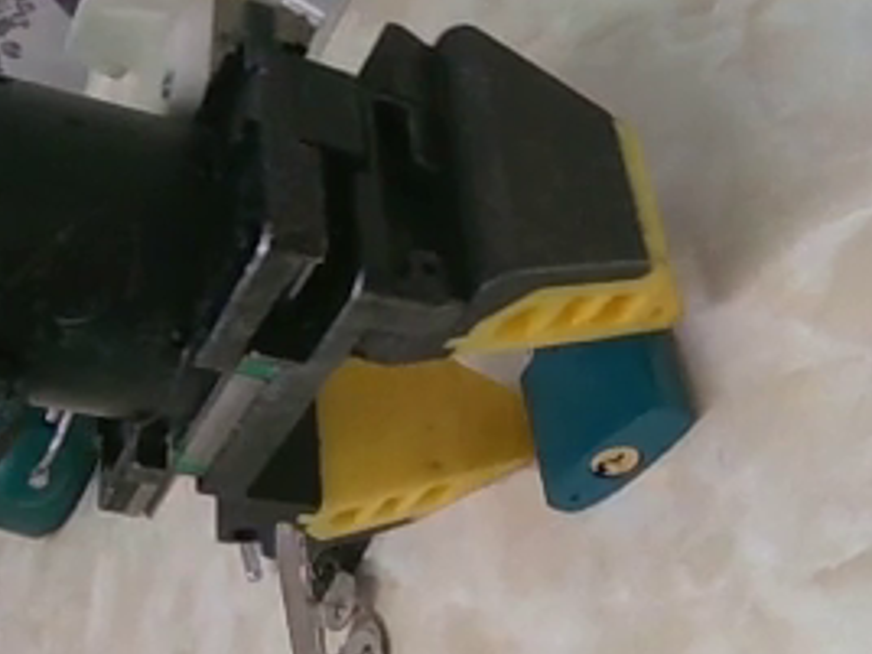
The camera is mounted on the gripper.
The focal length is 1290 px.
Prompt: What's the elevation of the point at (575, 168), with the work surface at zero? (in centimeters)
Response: 5.4

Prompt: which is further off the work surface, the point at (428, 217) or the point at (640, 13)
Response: point at (428, 217)

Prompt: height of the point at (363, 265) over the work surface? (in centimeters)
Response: 9.2

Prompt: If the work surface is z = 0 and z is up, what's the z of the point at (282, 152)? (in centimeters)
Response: 10.7

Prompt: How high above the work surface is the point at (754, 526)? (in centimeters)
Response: 0.0

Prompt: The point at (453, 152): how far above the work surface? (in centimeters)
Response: 7.5

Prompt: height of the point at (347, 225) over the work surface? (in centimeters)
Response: 9.4

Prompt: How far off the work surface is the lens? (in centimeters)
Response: 17.8

